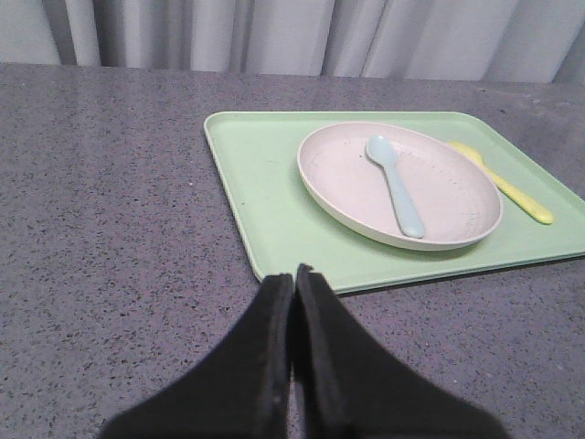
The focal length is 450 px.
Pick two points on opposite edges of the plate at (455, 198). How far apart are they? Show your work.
Actual size ≈ 19.5 cm
Edge pixels: (298, 153), (500, 220)
Size in pixels = √((500 - 298)² + (220 - 153)²) = 213 px
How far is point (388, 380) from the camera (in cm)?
7.0
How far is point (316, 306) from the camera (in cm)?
9.8
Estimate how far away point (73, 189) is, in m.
0.379
